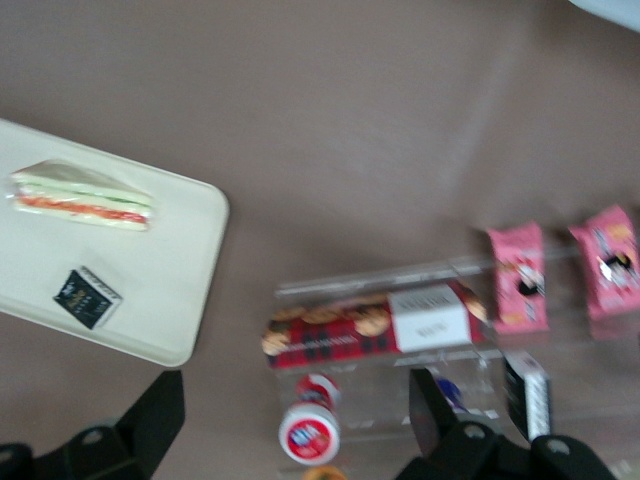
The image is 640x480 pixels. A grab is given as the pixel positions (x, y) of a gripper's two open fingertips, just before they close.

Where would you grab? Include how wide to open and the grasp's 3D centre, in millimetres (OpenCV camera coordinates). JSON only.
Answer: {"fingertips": [[93, 333], [128, 291]], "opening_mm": 86, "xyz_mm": [-303, 102, 542]}

